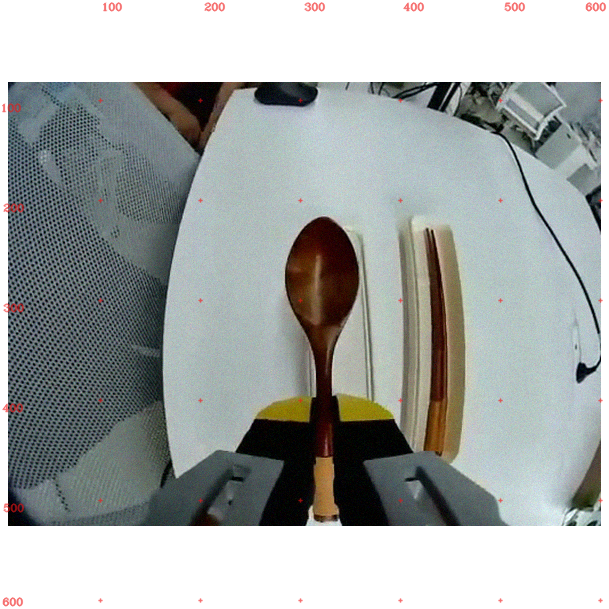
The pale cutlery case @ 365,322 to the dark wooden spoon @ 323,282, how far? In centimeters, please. about 8.9 cm
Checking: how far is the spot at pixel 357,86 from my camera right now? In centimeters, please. about 128.7 cm
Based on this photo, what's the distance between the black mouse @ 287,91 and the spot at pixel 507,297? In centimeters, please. about 42.6 cm
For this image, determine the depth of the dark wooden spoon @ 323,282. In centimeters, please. about 13.1 cm
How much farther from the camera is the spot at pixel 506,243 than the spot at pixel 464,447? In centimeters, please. about 6.1 cm
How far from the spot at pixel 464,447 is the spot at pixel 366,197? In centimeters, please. about 29.4 cm
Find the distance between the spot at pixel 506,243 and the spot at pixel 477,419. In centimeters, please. about 23.6 cm
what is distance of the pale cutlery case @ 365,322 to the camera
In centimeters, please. about 20.5 cm
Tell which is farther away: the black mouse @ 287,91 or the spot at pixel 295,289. the black mouse @ 287,91
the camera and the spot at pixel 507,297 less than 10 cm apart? no
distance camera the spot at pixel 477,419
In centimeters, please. about 18.4 cm
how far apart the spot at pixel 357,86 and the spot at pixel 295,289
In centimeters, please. about 210.7 cm
